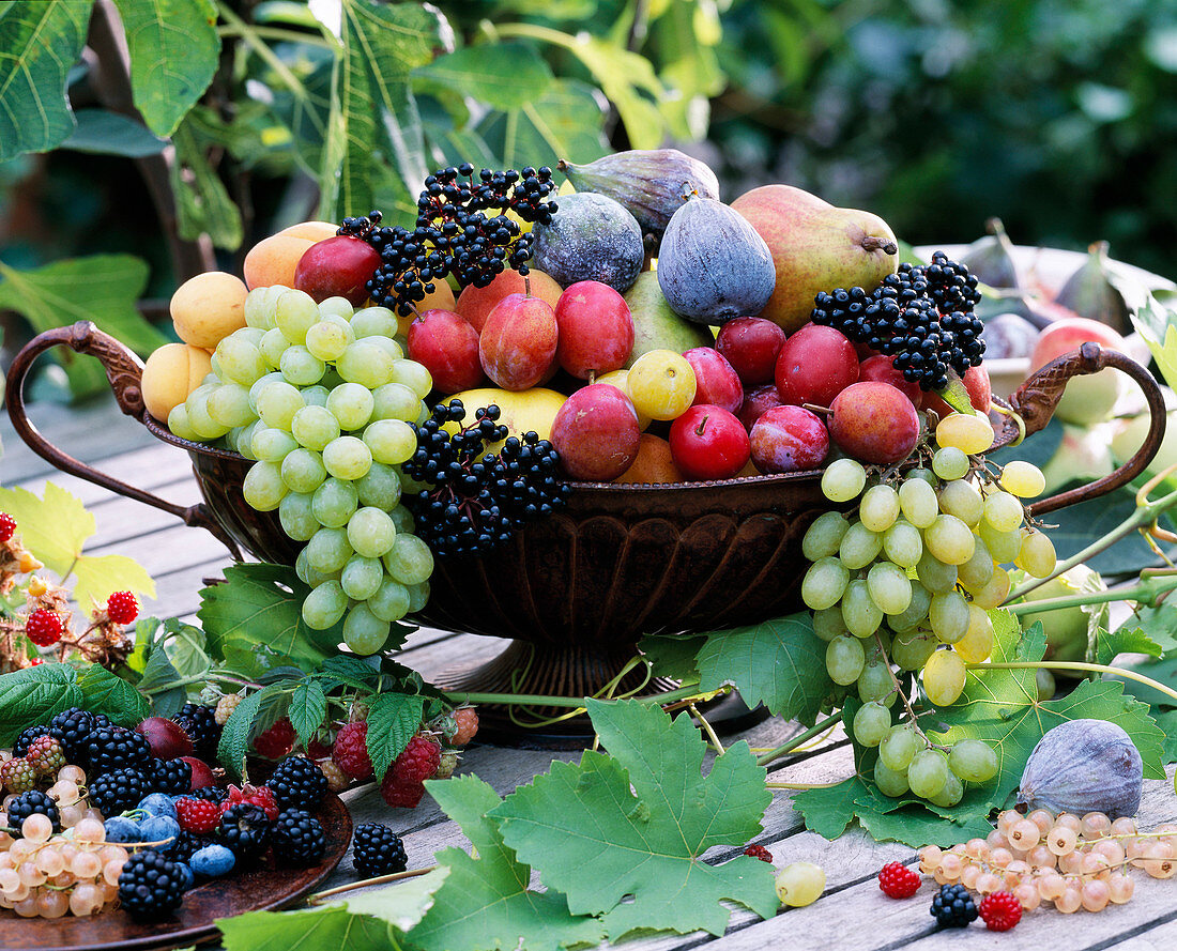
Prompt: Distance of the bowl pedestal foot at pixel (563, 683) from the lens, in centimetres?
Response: about 92.5 centimetres

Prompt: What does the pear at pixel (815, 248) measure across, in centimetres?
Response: about 6.6 centimetres

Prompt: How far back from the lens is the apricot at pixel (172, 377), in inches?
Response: about 35.3 inches

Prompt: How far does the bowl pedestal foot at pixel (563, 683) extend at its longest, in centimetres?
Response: about 16.7 centimetres

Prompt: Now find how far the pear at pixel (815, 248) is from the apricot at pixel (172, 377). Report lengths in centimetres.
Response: about 31.8 centimetres

